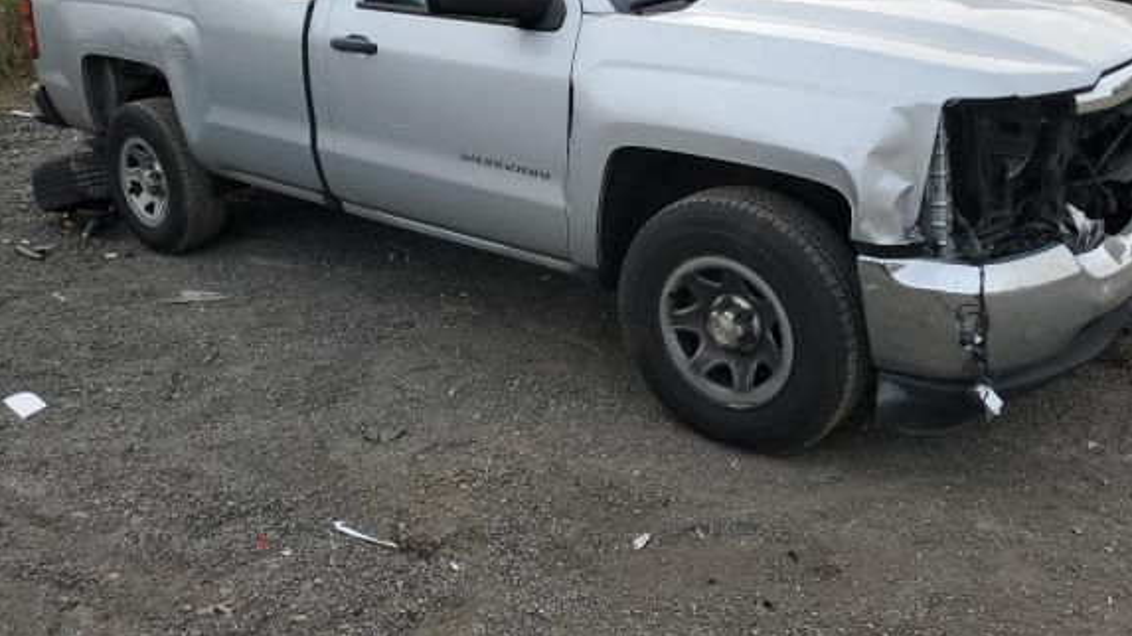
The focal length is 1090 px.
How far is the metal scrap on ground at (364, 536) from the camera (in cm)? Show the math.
Opposite edges: (332, 523), (397, 549)
Actual span ≈ 20.5 cm
Span in pixels = sqrt((397 - 332)^2 + (549 - 523)^2) = 70 px
Distance = focal length * actual span / span in pixels = 1090 * 20.5 / 70 = 319.2 cm
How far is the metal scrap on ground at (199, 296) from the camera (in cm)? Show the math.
Opposite edges: (165, 298), (228, 297)
Actual span ≈ 29.1 cm
Span in pixels = sqrt((228 - 165)^2 + (298 - 297)^2) = 63 px
Distance = focal length * actual span / span in pixels = 1090 * 29.1 / 63 = 503.5 cm
